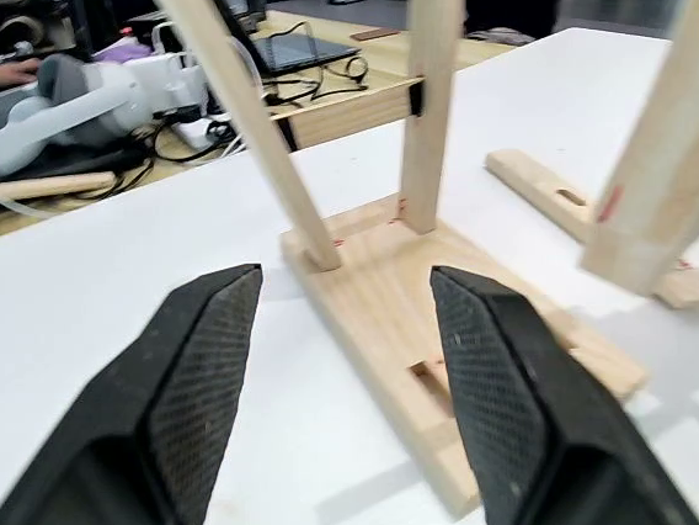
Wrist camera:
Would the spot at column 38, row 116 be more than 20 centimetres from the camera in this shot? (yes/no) yes
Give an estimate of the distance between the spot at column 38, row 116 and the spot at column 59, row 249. ~17.9 centimetres
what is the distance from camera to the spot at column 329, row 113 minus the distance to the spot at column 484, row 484 ~18.0 centimetres
